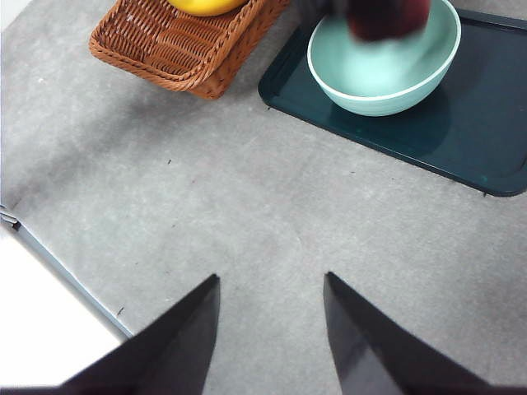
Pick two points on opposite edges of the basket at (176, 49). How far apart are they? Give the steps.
Physical size ≈ 18.5 cm
Edge pixels: (90, 49), (252, 49)
Size in pixels = 252 − 90 = 162 px
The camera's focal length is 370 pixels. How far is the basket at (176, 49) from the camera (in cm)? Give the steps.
Depth = focal length × physical size / size in pixels = 370 × 18.5 / 162 = 42.3 cm
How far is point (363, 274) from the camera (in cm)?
29.2
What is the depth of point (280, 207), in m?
0.338
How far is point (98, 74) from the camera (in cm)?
50.8
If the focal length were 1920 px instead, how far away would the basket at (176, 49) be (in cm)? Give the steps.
Depth = focal length × physical size / size in pixels = 1920 × 18.5 / 162 = 219.3 cm
